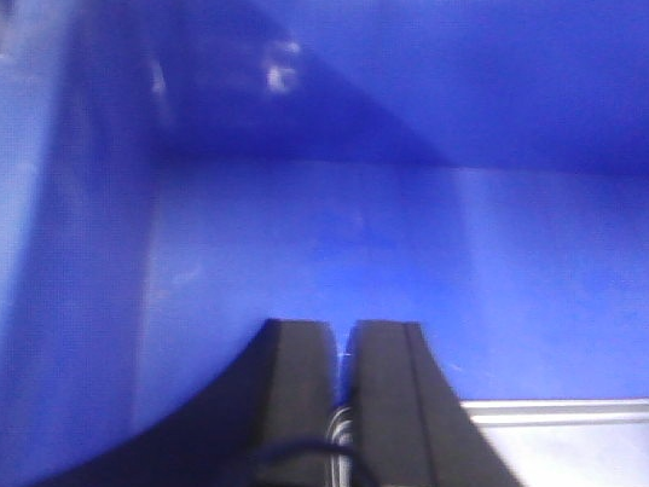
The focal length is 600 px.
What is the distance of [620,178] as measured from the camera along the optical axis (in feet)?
1.405

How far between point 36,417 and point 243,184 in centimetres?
23.9

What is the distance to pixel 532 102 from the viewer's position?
35.3cm

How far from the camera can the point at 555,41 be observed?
1.026 ft

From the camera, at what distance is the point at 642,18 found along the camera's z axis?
0.994ft

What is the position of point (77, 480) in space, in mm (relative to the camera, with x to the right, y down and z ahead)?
(-25, 24, 61)

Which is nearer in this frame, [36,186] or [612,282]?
[36,186]

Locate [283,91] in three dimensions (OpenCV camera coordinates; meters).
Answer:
(-0.023, -0.086, 0.334)

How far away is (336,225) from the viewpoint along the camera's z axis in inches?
14.69

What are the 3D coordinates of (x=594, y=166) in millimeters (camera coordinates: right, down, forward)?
(189, -54, 418)

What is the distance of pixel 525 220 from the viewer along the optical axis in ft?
1.305

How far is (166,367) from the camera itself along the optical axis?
1.032 feet

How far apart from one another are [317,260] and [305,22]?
0.137 meters

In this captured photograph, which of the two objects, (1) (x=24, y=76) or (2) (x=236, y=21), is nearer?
(1) (x=24, y=76)

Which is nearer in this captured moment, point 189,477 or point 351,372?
point 189,477

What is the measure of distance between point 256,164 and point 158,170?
0.061 m

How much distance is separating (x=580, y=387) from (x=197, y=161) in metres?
0.269

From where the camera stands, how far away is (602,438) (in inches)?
12.99

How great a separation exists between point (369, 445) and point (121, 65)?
0.237 m

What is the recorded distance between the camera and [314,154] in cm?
38.8

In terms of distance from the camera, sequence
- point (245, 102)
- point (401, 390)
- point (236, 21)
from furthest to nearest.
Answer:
1. point (245, 102)
2. point (236, 21)
3. point (401, 390)

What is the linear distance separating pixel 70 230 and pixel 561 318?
293 mm

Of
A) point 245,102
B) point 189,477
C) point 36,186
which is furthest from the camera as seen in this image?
point 245,102
